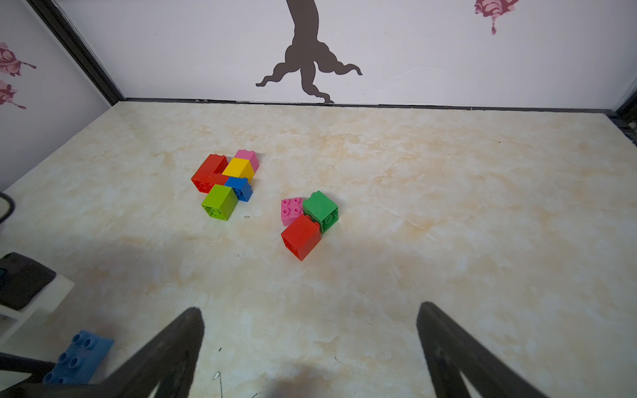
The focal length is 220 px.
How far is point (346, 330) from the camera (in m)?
0.24
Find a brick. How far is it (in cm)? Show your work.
Location: (81, 358)
Opposite edges: (65, 351), (94, 373)
Apparent size = √((94 − 65)² + (373 − 351)²) = 36 px
Real size ≈ 3.7 cm
Distance from the camera = focal length × real size ÷ apparent size = 220 × 3.7 ÷ 36 = 22.6 cm
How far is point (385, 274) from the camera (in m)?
0.27
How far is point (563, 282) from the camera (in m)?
0.24
